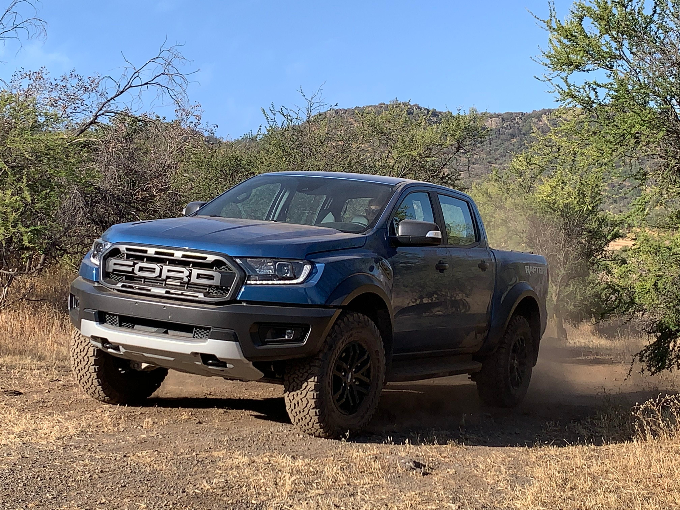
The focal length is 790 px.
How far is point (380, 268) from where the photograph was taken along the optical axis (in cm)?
615

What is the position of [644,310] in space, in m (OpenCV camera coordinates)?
(4.99, 0.91, 13.02)

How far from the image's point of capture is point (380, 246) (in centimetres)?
627

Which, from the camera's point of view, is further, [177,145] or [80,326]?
[177,145]

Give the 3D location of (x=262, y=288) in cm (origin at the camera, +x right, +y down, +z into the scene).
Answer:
(-51, 22, 528)

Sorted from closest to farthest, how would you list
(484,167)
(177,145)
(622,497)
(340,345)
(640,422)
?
(622,497), (340,345), (640,422), (177,145), (484,167)

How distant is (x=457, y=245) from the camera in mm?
7523

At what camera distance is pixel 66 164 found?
11.4 m

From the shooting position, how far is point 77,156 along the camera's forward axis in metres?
11.8

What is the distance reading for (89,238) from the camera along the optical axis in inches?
535

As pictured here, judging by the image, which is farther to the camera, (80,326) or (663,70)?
(663,70)

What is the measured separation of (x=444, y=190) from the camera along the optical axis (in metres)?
7.68

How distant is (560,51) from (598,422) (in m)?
7.84

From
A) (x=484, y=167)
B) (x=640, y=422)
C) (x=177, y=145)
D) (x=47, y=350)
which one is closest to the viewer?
(x=640, y=422)

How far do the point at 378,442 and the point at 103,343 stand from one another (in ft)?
6.94

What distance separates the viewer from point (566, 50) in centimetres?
1349

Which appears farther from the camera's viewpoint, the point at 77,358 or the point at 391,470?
the point at 77,358

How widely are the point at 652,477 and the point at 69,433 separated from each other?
391 centimetres

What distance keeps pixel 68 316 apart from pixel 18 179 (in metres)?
2.16

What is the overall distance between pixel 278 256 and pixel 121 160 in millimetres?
9615

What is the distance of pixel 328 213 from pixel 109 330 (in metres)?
2.03

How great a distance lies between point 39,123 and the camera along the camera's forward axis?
1149 cm

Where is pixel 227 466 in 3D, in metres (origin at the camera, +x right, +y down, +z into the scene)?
(-0.68, 1.29, 4.83)
